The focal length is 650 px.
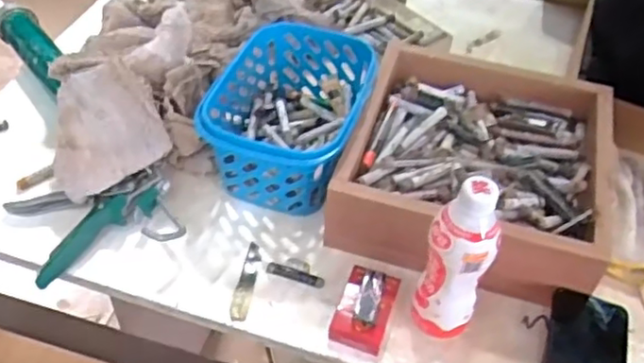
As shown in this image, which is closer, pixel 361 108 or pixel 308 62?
pixel 361 108

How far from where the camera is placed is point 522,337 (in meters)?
0.693

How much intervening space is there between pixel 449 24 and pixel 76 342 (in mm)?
749

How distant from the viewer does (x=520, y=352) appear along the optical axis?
0.679 m

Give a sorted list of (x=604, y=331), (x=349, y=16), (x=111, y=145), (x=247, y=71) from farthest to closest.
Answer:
(x=349, y=16) → (x=247, y=71) → (x=111, y=145) → (x=604, y=331)

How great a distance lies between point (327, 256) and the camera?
0.753m

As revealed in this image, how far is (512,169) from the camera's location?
29.19 inches

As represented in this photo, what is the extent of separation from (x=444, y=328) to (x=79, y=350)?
0.469 meters

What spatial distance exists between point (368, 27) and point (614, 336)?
593 mm

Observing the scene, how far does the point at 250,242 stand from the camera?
2.499ft

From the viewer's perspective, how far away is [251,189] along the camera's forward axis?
77.5 centimetres

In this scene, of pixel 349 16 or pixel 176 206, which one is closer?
pixel 176 206

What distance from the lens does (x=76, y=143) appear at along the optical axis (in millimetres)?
748

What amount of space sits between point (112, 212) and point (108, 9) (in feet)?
1.316

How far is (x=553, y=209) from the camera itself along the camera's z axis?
0.721 meters

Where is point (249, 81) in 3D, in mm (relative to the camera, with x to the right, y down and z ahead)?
(-94, -130, 845)

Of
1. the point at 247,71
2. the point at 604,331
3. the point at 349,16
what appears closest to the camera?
the point at 604,331

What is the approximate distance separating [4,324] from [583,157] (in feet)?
2.502

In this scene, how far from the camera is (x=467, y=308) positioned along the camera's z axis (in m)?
0.660

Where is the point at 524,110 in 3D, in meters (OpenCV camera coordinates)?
(0.265, -0.093, 0.848)

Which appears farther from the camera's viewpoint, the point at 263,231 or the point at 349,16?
the point at 349,16

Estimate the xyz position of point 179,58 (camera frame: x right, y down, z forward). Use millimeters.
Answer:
(-182, -157, 828)

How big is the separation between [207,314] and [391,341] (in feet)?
0.651
